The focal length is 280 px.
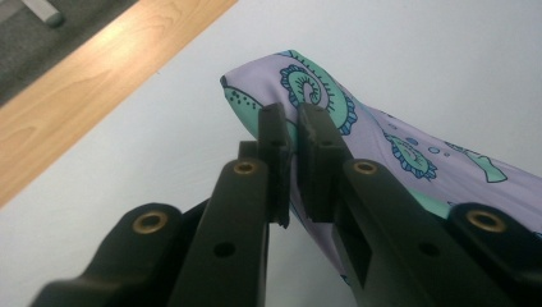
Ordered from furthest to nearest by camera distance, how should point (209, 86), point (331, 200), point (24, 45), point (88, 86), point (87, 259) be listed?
point (24, 45) → point (88, 86) → point (209, 86) → point (87, 259) → point (331, 200)

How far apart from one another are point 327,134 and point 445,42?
230 millimetres

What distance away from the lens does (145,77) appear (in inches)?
10.51

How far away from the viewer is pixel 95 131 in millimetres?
227

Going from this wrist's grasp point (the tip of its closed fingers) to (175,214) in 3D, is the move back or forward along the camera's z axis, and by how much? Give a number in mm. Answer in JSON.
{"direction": "back", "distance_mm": 42}

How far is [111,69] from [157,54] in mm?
47

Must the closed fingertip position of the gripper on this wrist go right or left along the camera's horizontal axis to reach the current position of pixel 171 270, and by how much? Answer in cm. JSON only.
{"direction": "left", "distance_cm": 2.6}

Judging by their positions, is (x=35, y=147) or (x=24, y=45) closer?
(x=35, y=147)

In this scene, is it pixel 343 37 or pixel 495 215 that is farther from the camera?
pixel 343 37

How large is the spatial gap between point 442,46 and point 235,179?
0.851 feet

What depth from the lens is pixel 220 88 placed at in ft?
0.777

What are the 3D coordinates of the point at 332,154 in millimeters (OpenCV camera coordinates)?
(19, 0, 85)

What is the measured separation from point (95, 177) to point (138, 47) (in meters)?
0.141

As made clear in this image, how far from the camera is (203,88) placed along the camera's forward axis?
237 millimetres

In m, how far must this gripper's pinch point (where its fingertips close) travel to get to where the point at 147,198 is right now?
0.146

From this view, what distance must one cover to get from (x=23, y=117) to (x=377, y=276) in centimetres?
32.6

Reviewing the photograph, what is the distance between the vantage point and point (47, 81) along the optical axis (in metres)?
0.267

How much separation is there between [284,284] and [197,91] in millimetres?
166

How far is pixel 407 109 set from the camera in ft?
0.749

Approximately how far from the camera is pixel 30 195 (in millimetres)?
212

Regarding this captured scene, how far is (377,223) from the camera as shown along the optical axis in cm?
6.0

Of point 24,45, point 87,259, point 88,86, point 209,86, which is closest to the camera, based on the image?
point 87,259

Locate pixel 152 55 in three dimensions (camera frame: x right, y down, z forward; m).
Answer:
(-0.118, -0.098, 0.276)

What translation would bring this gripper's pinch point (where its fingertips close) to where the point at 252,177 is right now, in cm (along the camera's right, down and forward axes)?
(-1.0, 1.1, -3.2)

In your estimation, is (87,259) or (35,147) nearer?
(87,259)

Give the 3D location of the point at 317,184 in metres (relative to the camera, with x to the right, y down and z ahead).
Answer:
(0.015, 0.010, 0.087)

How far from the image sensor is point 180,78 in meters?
0.241
